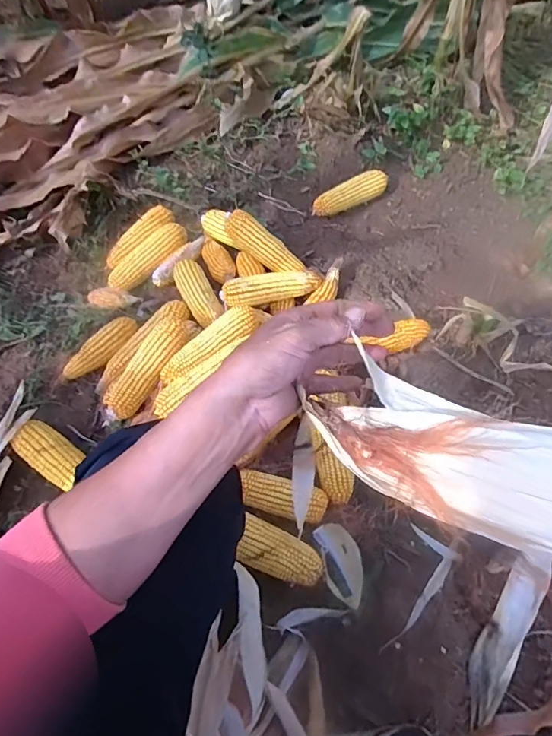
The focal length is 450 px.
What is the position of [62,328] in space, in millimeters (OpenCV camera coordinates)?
(-435, -82, 924)

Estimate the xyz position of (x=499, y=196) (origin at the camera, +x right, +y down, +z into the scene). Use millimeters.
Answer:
(586, -450, 1157)

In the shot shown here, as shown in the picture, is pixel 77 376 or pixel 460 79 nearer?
pixel 77 376

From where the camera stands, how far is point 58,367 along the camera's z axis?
0.84 metres

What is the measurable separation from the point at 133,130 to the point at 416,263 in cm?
81.8

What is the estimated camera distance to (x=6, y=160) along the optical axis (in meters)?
1.06

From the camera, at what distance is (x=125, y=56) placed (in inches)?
49.37

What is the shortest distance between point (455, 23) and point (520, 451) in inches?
54.12

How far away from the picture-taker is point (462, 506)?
28.1 cm

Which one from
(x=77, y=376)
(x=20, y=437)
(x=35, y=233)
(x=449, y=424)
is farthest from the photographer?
(x=35, y=233)

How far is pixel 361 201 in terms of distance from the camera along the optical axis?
110.1 centimetres

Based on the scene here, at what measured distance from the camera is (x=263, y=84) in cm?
130.1

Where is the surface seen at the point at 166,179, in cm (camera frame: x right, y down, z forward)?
(-26.0, -45.2, 107.5)

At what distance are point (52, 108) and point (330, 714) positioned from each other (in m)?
1.37

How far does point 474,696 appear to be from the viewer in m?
0.62

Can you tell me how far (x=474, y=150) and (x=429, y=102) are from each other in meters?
0.22

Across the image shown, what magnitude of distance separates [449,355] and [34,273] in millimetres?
909

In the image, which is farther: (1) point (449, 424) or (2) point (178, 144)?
(2) point (178, 144)

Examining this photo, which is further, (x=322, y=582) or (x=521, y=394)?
(x=521, y=394)

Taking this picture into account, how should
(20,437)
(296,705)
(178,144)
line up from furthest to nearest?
(178,144) → (20,437) → (296,705)

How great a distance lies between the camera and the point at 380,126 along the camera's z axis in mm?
1269

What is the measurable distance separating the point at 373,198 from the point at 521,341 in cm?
50.2

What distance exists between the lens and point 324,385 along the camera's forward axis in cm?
37.6
